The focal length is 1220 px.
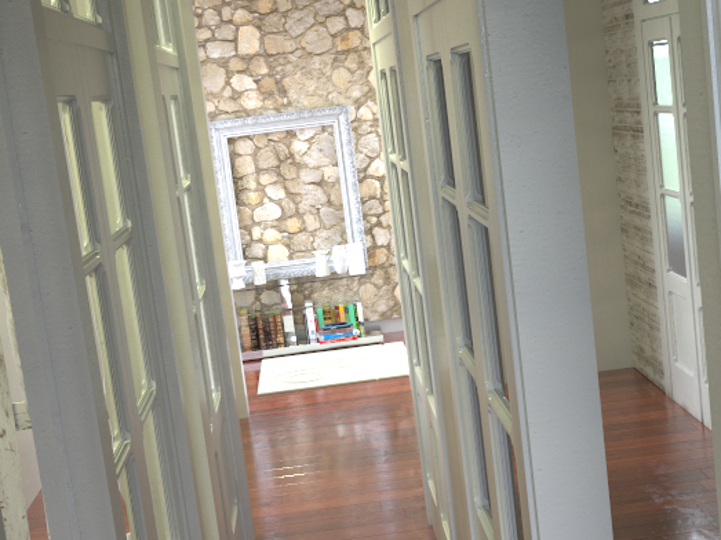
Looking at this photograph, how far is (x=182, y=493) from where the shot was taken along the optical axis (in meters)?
3.43

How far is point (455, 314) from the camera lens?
3304 millimetres

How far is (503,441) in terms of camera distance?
2.83 meters

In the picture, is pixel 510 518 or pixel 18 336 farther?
pixel 510 518

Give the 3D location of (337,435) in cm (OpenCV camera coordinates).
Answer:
(-13, 94, 689)

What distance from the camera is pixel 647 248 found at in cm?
695

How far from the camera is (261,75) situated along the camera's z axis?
925cm

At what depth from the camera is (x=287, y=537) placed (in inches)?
212

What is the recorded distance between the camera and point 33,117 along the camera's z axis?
6.94 ft

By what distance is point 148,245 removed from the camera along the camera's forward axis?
132 inches

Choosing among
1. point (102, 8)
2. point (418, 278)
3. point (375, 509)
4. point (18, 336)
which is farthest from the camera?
point (375, 509)

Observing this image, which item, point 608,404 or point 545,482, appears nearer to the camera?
point 545,482

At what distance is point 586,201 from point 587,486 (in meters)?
5.34

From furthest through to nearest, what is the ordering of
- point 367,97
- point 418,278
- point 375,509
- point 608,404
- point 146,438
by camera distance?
point 367,97
point 608,404
point 375,509
point 418,278
point 146,438

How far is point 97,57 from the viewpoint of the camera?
3.00m

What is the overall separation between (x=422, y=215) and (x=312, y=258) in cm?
557

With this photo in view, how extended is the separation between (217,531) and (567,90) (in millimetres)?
2283

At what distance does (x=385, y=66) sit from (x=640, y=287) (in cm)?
314

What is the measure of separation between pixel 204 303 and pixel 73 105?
8.01ft

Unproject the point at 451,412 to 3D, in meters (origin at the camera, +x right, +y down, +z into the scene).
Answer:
(0.28, 0.43, 3.72)

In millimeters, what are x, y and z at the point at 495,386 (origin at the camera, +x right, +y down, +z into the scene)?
(310, 268, 2804)

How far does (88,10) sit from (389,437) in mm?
4022

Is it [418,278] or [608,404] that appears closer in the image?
[418,278]
